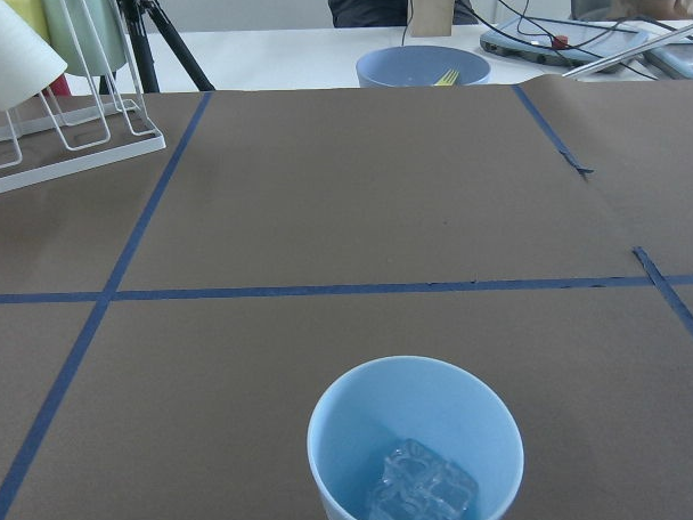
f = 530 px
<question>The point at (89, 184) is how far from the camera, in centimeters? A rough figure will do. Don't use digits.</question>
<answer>fifty-one centimetres</answer>
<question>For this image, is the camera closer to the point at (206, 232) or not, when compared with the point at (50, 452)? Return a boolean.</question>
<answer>false</answer>
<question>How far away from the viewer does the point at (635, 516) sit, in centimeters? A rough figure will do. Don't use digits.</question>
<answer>twenty-five centimetres</answer>
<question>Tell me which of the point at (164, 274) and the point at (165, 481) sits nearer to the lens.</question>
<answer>the point at (165, 481)</answer>
